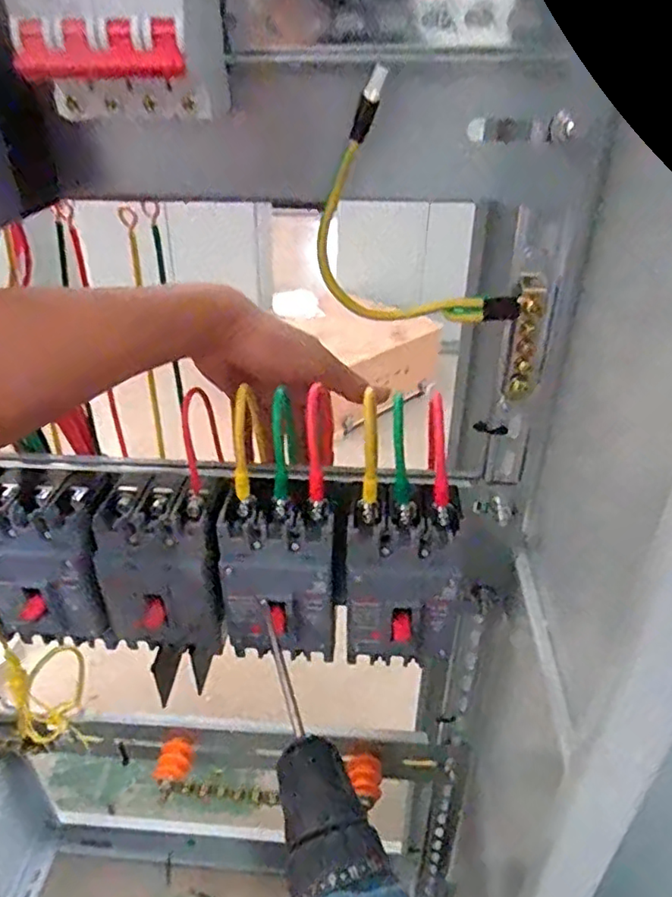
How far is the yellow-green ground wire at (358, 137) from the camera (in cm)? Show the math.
Edge pixels: (374, 66), (515, 320)
Physical size ≈ 15.1 cm
Size in the image = √((515 − 374)² + (320 − 66)²) = 291 px
Focal length ≈ 600 px
Distance from the camera = focal length × physical size / size in the image = 600 × 15.1 / 291 = 31.1 cm
